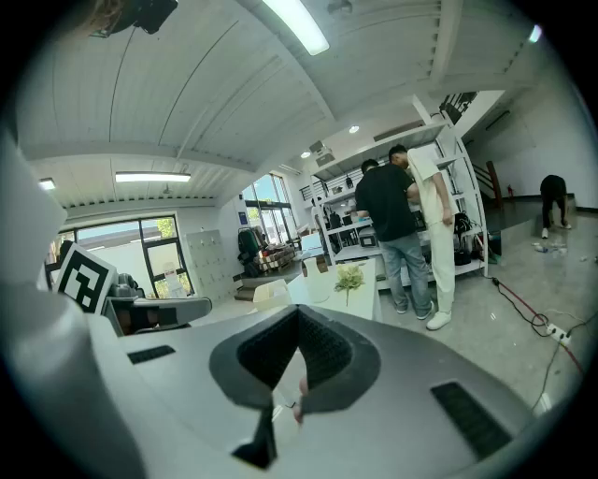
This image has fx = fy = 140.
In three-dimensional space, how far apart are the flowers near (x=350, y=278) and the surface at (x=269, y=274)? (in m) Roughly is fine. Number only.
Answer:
3.1
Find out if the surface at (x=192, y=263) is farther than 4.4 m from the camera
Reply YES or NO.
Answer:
NO
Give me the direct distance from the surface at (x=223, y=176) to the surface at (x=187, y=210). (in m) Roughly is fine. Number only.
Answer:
1.4
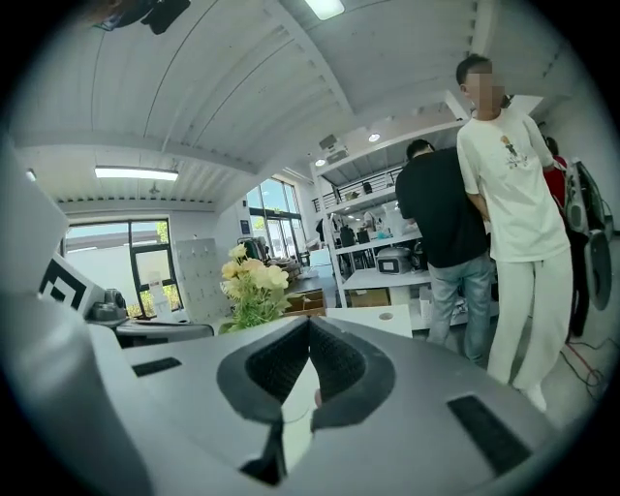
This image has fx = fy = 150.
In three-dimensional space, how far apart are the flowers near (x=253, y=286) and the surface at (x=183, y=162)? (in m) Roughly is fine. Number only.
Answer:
2.7
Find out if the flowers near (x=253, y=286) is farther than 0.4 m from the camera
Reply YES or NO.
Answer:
NO
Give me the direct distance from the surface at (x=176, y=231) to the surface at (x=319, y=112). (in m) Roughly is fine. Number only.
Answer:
3.5
